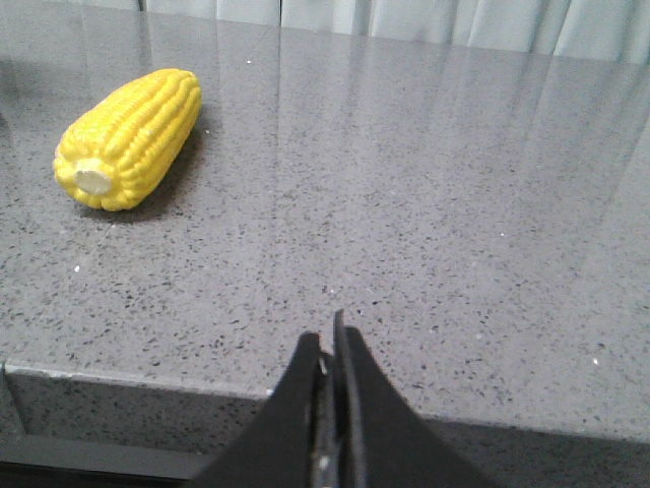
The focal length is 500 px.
How should the jaws travel relative to themselves to get to the yellow corn?
a) left by 11 centimeters, down by 2 centimeters and forward by 15 centimeters b) right by 11 centimeters, up by 2 centimeters and forward by 15 centimeters c) right by 11 centimeters, down by 2 centimeters and forward by 15 centimeters d) left by 11 centimeters, up by 2 centimeters and forward by 15 centimeters
-> d
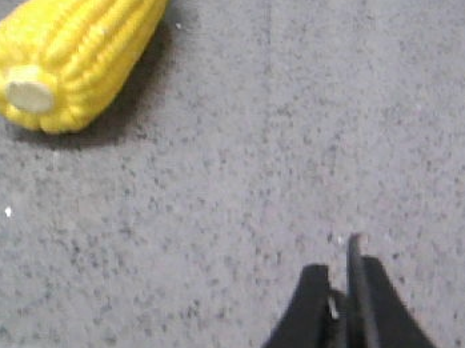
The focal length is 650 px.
How should the jaws travel relative to themselves to get to the yellow corn?
a) right by 11 centimeters, up by 1 centimeter and forward by 15 centimeters b) left by 11 centimeters, up by 1 centimeter and forward by 15 centimeters
-> b
